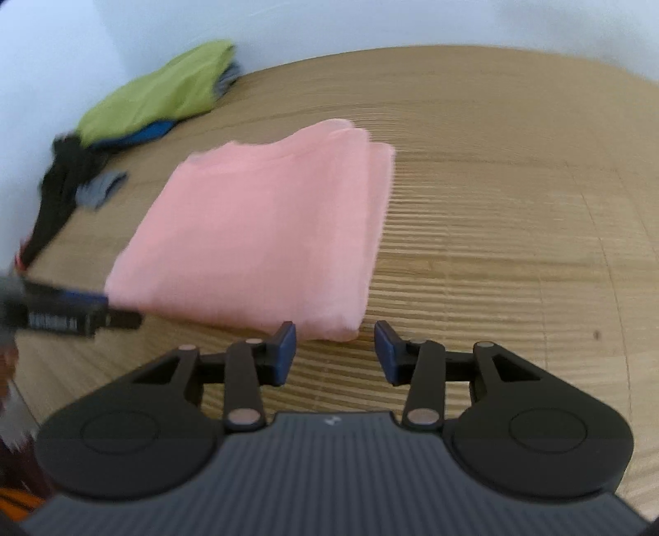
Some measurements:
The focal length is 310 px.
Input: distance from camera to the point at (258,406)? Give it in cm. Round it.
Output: 6 cm
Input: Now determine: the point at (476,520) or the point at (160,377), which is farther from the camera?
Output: the point at (160,377)
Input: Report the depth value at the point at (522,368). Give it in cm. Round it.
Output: 7 cm
